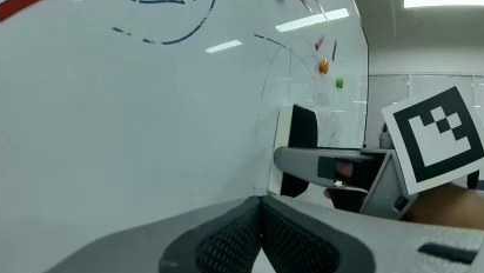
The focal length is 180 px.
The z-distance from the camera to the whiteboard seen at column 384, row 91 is 106 in.
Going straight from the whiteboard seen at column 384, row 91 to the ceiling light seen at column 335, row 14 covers 121 in.
